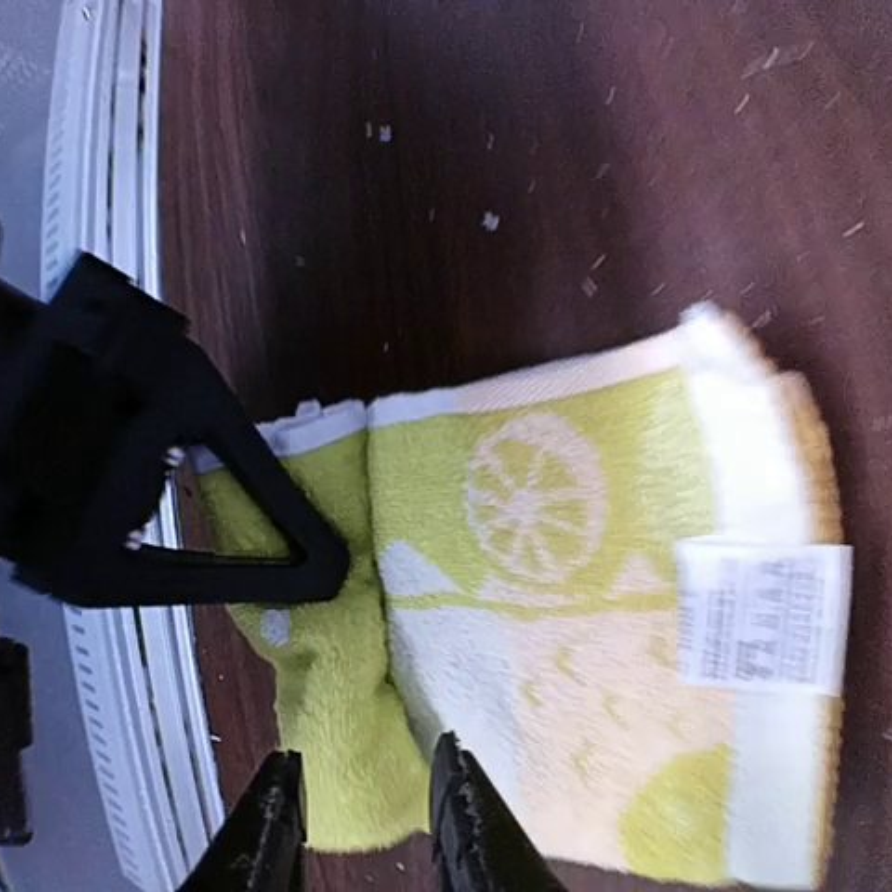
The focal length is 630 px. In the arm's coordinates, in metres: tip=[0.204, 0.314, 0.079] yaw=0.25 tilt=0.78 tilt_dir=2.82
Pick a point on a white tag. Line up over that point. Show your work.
White tag: at (764, 608)
Spot straight below the gripper: (544, 658)
Offset right in the picture ~ 0.052 m
Offset up in the picture ~ 0.019 m
Picture right, in the arm's axes = (cos(yaw), sin(yaw)) = (cos(0.25), sin(0.25)) = (0.969, 0.247)
Picture up, in the arm's axes = (-sin(yaw), cos(yaw)) = (-0.247, 0.969)
Move = offset right * picture right + offset up * picture up = 0.052 * (0.969, 0.247) + 0.019 * (-0.247, 0.969) = (0.046, 0.031) m
New position = tip + move = (0.204, 0.314) + (0.046, 0.031) = (0.250, 0.345) m
Distance to move = sqrt(0.046**2 + 0.031**2) = 0.055 m
Lined up before the move (within 0.02 m)? 0.055 >= 0.02, so no
